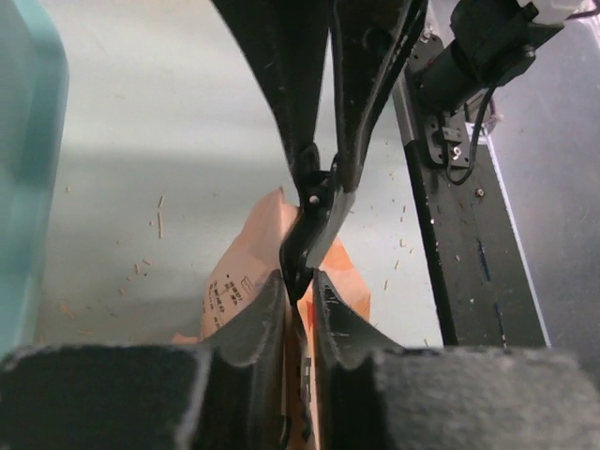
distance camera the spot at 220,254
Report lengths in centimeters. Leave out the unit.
29.7
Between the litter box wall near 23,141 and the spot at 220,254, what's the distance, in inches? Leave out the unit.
6.0
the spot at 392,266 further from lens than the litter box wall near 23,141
yes
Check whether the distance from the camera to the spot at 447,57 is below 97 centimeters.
yes
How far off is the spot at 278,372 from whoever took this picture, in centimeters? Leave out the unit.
9.5
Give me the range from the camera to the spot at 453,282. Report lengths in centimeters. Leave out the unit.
37.5
